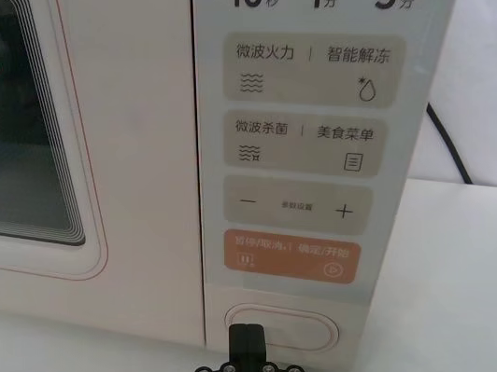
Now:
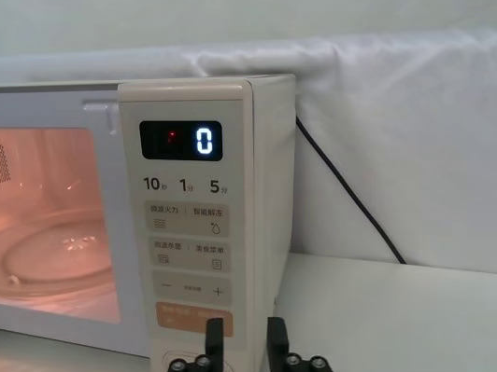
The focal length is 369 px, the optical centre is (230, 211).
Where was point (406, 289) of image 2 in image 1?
[485, 213]
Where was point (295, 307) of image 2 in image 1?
hidden
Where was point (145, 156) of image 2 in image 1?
out of view
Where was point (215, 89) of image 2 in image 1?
out of view
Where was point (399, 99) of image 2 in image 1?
out of view
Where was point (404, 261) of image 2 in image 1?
[471, 181]
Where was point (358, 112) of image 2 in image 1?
out of view
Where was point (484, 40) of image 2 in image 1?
out of view
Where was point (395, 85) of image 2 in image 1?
out of view
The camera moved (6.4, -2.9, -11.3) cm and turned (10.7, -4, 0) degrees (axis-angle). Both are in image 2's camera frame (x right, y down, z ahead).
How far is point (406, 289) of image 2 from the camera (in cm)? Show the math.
Match in image 1: (485, 213)
Lens distortion: small
With the camera's turn undone = (485, 213) rotated by (-10.7, 4, 0) degrees = (531, 285)
Parallax in x = 531 - 406 = 125 px
Pixels from centre = 531 - 230 = 301 px
Depth = (focal length × move right - pixels from centre × move ahead) / parallax = (369 × 6.4 - 301 × (-11.3)) / 125 = (2361.6 - (-3401.3)) / 125 = 5762.9 / 125 = 46.1 cm
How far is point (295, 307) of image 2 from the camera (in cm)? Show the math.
Match in image 1: hidden, so can't triangulate
Depth ≈ 43.4 cm
